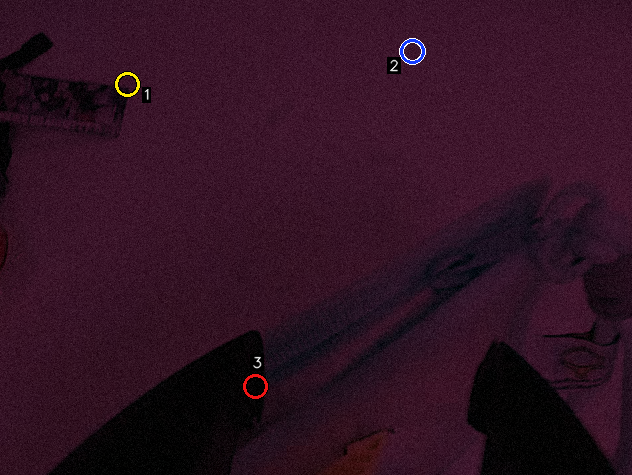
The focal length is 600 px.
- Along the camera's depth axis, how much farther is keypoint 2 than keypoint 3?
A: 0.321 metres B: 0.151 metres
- A
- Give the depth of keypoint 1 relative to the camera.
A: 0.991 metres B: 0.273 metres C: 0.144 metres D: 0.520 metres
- D
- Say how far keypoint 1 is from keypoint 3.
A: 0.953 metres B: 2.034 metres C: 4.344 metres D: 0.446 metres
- D
